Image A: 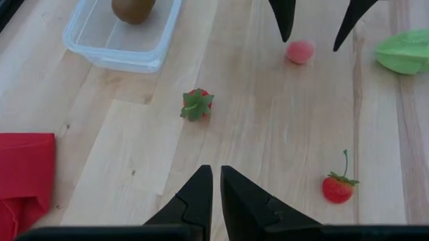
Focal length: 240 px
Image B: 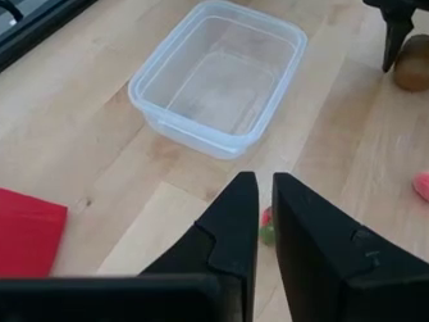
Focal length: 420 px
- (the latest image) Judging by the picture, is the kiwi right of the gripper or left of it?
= right
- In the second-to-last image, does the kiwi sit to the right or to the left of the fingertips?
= left
